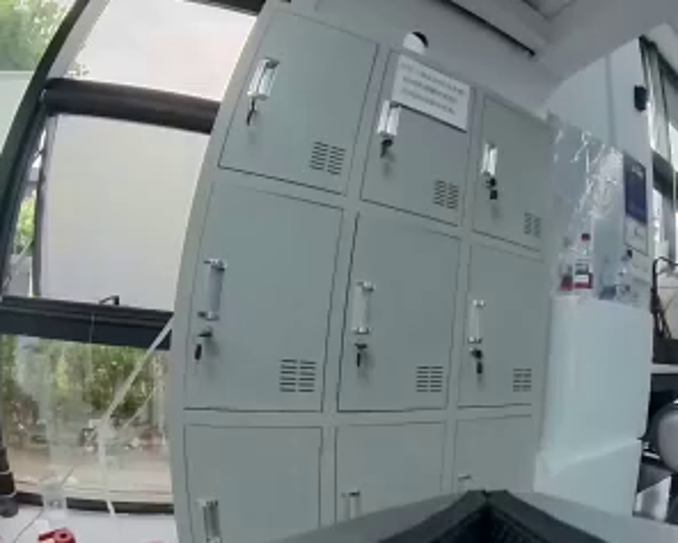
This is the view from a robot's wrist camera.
Input: How much depth separates point (397, 136) from point (177, 218)?
Output: 0.476 m.
Input: Depth reading at the lockers located at (358, 303)? Don't guess: give 'None' if it isn't shown.
Output: 0.741 m.
